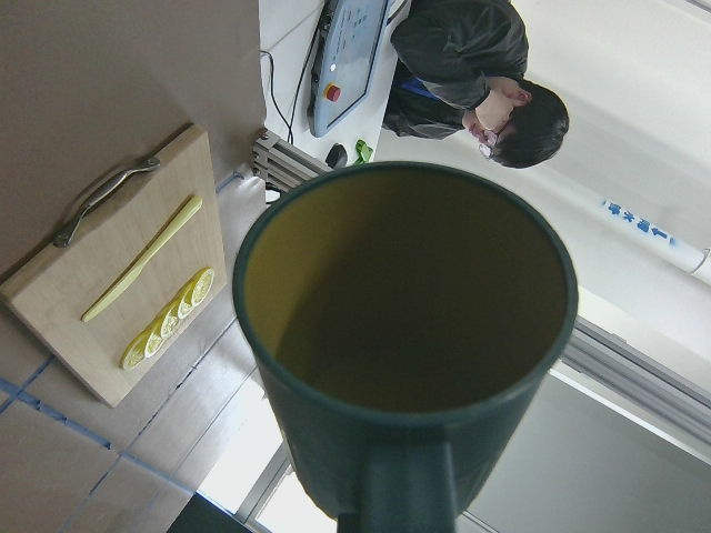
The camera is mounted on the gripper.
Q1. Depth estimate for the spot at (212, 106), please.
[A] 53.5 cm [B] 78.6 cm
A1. [A] 53.5 cm

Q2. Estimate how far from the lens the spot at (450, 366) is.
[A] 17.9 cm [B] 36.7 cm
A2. [A] 17.9 cm

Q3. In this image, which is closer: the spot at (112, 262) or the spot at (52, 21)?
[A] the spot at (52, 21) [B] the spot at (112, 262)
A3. [A] the spot at (52, 21)

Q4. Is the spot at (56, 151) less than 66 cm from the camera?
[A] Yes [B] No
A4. [A] Yes

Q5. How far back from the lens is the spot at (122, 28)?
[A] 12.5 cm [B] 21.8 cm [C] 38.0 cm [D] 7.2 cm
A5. [C] 38.0 cm

